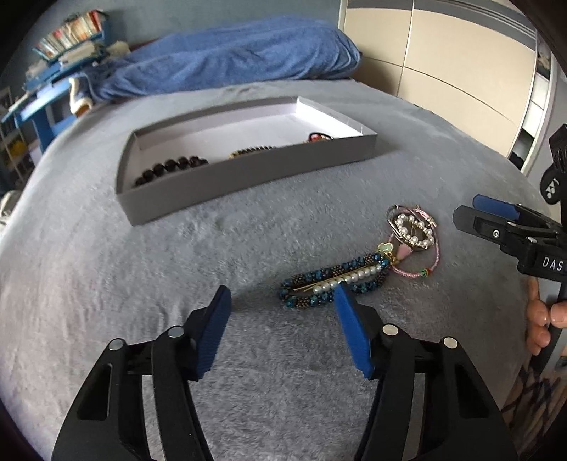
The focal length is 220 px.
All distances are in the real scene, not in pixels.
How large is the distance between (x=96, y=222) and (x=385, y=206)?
0.295m

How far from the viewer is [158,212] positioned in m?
0.166

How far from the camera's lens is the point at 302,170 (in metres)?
0.219

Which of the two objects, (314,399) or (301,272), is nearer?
(314,399)

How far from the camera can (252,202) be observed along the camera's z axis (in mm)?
188

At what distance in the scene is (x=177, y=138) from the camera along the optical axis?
285 mm

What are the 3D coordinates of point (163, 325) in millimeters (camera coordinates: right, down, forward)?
(-73, 55, 110)

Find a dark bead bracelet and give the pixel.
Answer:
(170, 168)

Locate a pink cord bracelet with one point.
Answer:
(422, 271)

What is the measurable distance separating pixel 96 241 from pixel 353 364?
226 mm

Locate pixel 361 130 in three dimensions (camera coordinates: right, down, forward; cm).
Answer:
(10.6, -14.1, 26.0)

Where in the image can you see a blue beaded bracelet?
(319, 301)

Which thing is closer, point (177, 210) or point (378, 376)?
point (378, 376)

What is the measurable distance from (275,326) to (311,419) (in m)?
0.058

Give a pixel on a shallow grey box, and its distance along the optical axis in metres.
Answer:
[248,177], 0.192 metres

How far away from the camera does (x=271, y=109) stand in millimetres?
336

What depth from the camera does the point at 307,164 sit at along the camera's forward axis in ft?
0.710

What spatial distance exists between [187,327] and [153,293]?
0.226ft

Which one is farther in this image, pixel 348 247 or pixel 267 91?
pixel 267 91

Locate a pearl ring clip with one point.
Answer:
(413, 231)

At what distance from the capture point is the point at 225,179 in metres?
0.181

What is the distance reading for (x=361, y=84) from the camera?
0.819 meters

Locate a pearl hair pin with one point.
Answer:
(349, 280)
